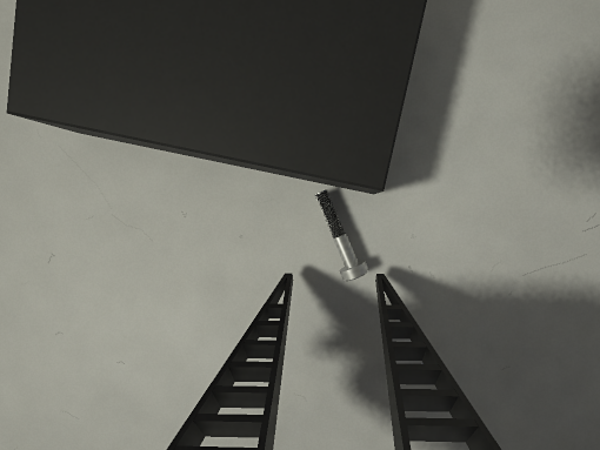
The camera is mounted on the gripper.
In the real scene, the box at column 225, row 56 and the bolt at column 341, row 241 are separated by 75 mm, point to point.
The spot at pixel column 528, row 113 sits 121 mm from the camera.
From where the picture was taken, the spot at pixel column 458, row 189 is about 127 mm away.
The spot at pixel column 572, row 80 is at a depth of 119 mm.
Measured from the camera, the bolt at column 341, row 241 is 125 mm away.
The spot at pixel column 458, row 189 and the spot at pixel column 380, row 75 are 59 mm apart.
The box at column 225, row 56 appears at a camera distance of 104 mm.
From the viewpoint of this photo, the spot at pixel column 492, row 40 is 122 mm away.
